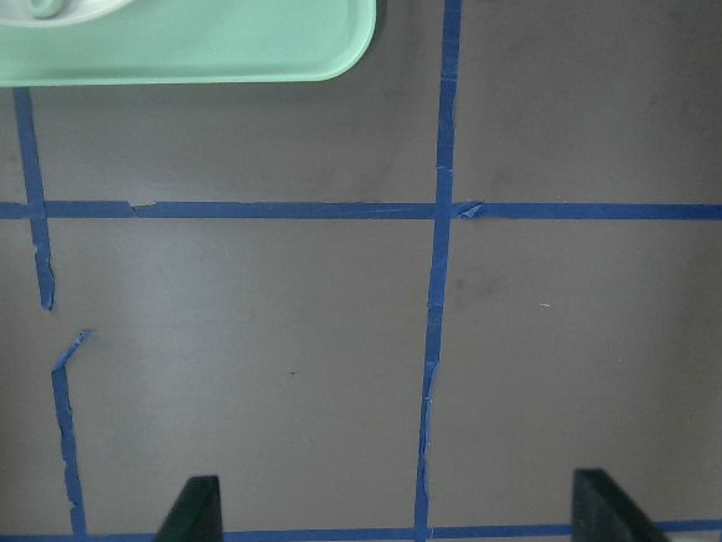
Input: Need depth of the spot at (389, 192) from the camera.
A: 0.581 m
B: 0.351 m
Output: B
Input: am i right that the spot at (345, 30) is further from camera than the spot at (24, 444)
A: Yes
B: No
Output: B
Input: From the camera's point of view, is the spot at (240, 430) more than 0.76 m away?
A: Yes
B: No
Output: B
